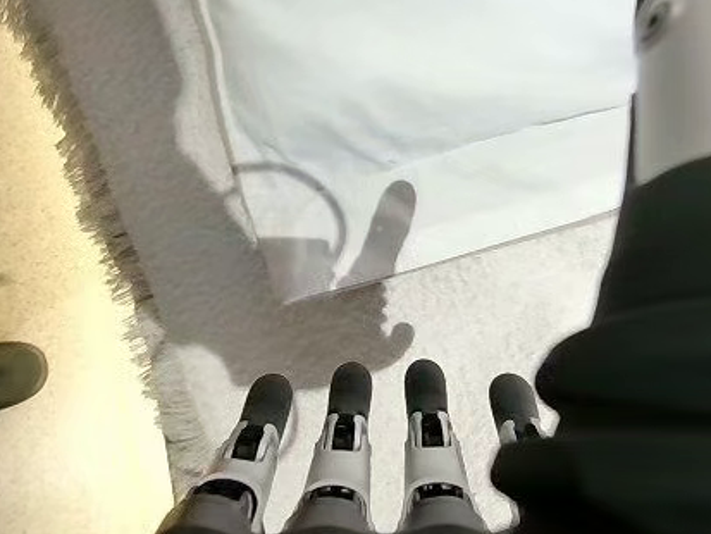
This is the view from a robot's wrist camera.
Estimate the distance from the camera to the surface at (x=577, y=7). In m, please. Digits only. 0.249
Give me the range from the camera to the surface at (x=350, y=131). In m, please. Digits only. 0.245
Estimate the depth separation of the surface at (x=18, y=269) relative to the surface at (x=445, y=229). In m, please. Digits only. 0.303
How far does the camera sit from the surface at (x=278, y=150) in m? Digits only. 0.256
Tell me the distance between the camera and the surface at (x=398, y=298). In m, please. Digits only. 0.273
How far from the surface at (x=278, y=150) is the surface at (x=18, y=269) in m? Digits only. 0.420
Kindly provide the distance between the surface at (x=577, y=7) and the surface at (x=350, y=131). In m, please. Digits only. 0.126
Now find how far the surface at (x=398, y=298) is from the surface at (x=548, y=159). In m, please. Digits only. 0.099
